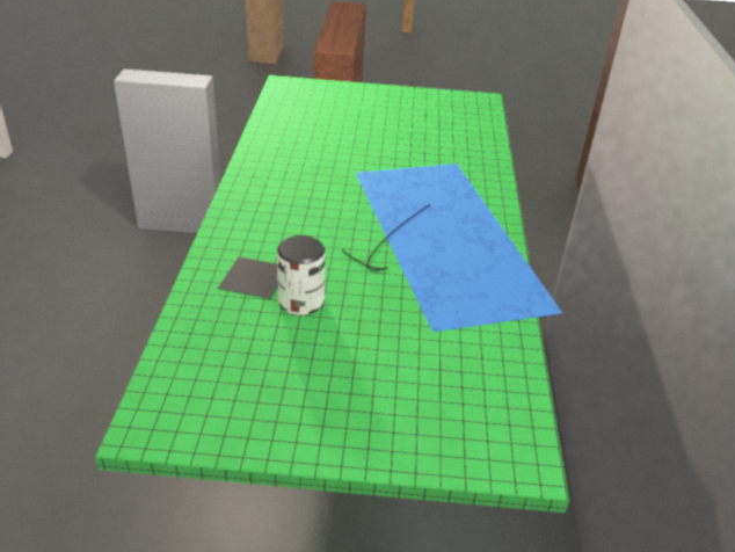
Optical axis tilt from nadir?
roughly 52°
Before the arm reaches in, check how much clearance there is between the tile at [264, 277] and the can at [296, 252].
roughly 14 mm
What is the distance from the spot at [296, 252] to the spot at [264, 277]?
roughly 142 mm
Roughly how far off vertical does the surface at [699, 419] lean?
roughly 0°
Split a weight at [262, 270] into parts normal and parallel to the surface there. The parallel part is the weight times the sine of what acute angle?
roughly 0°
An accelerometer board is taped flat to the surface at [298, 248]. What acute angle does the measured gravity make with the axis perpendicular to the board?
roughly 0°
